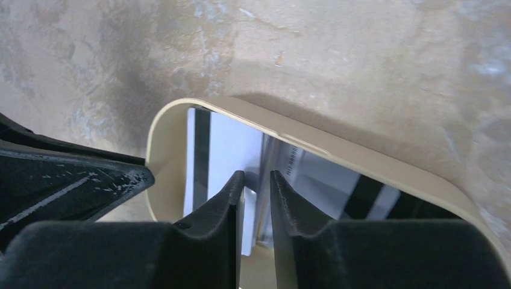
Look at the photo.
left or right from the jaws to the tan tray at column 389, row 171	Right.
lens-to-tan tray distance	113 mm.
